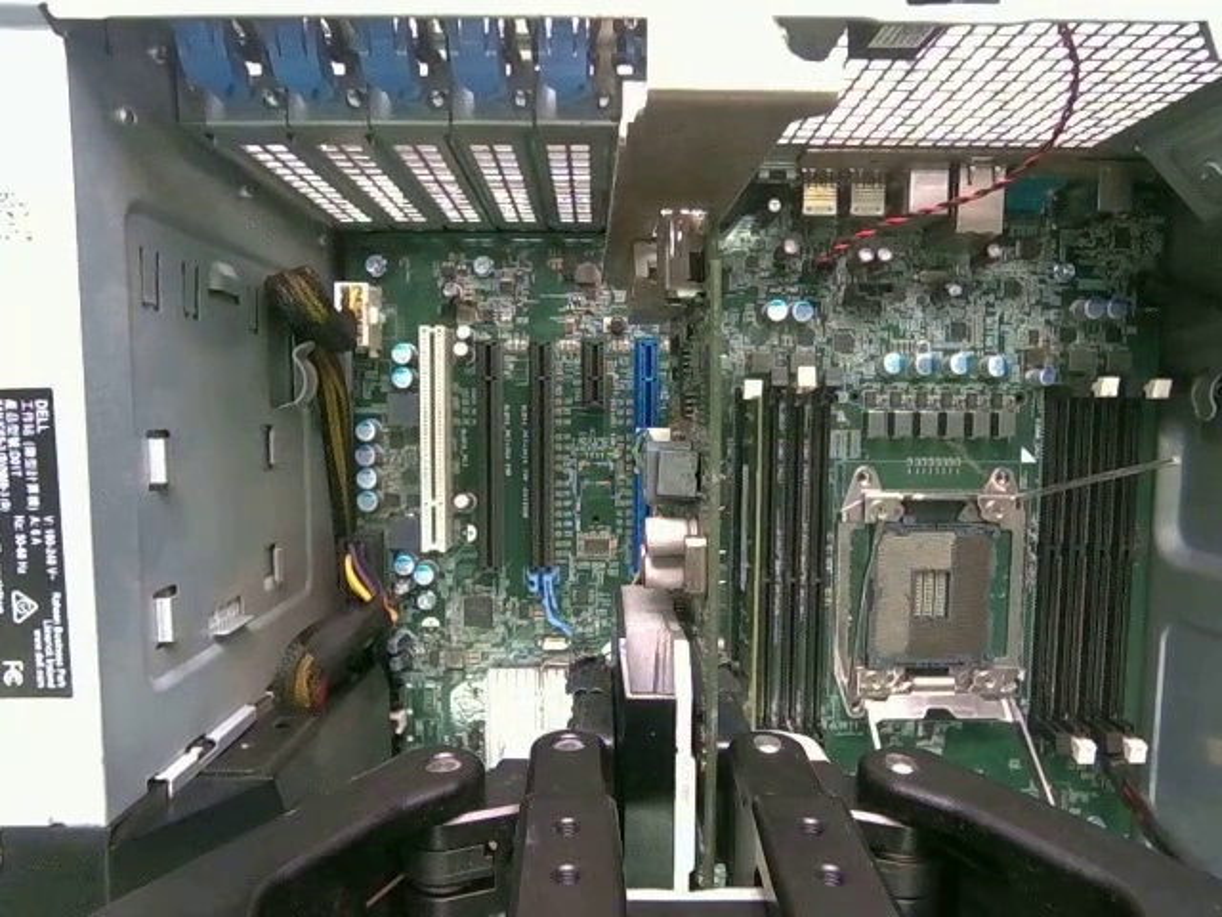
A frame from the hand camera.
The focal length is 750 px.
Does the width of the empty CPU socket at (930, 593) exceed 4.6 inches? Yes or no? no
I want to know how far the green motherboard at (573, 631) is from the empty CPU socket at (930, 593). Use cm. ~14.5 centimeters
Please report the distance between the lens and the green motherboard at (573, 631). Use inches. ~11.8 inches
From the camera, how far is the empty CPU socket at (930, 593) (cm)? ~30.2 centimeters
